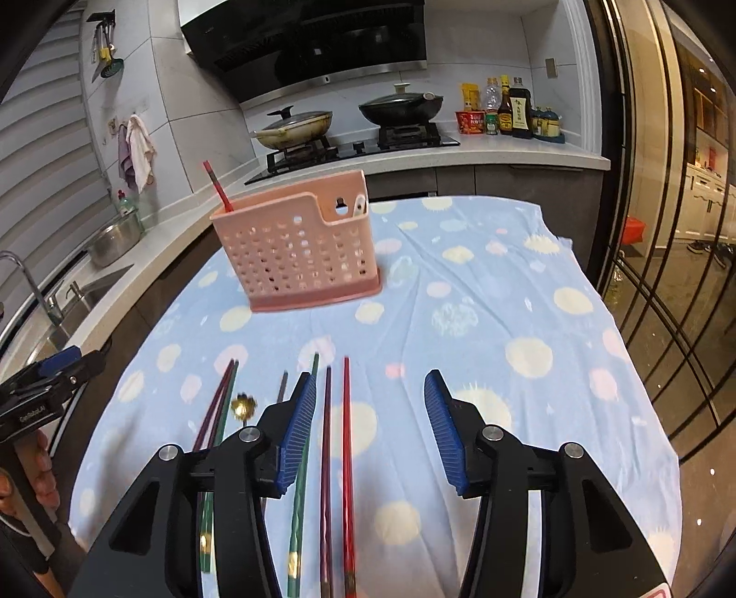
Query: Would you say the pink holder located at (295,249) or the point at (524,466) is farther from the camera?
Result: The farther one is the pink holder located at (295,249).
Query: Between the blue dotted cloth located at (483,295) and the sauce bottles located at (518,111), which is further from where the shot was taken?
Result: It's the sauce bottles.
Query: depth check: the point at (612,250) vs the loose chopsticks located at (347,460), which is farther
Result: The point at (612,250) is deeper.
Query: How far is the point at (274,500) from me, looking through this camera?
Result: That's 18.2 cm.
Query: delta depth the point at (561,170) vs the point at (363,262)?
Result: by 34.8 cm
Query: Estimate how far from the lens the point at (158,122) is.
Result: It's 61.9 cm away.
